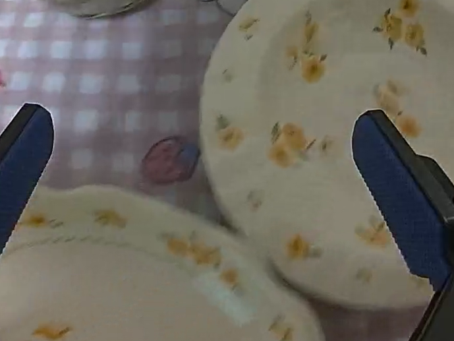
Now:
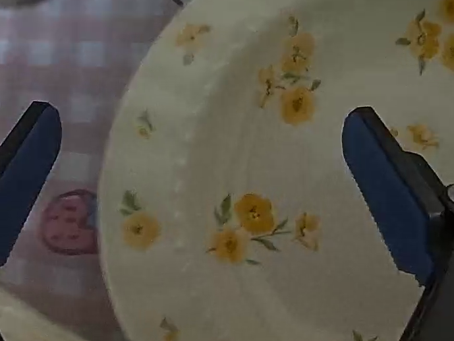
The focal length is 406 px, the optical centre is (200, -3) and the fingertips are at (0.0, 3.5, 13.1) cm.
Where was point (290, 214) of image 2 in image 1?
[316, 137]
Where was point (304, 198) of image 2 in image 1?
[324, 126]
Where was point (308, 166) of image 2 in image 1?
[323, 107]
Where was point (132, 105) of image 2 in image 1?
[212, 74]
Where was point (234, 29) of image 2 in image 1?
[272, 21]
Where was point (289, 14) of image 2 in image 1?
[305, 12]
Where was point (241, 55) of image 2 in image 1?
[278, 36]
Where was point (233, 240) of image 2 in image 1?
[282, 152]
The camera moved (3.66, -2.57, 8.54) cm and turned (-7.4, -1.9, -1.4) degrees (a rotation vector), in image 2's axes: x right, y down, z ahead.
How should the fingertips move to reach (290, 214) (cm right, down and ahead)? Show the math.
In image 1: (316, 137)
Lens distortion: too large to triangulate
Depth by eye ≈ 12.7 cm
Right of the camera ≈ 3.2 cm
Down from the camera ≈ 7.7 cm
Offset = (right, down, depth) - fingertips = (3.2, 7.7, 12.7) - (0.0, 3.5, 13.1) = (3.2, 4.2, -0.4) cm
Between the fingers? no
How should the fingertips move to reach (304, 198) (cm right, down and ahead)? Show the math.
In image 1: (324, 126)
Lens distortion: large, but it mostly cancels out here
Without the rotation = (324, 126) rotated by (7.4, 1.9, 1.4) degrees = (332, 74)
Parallax in y = 74 - 198 = -124 px
Pixels from centre = 74 - (-3) = 77 px
Depth = (focal length × move down - pixels from centre × move ahead) / parallax = (406 × (-2.57) - 77 × 8.54) / (-124) = (-1043.42 - 657.58) / (-124) = -1701 / (-124) = 13.7 cm
Right of the camera ≈ 3.9 cm
Down from the camera ≈ 7.6 cm
Offset = (right, down, depth) - fingertips = (3.9, 7.6, 13.7) - (0.0, 3.5, 13.1) = (3.9, 4.1, 0.6) cm
Between the fingers? no
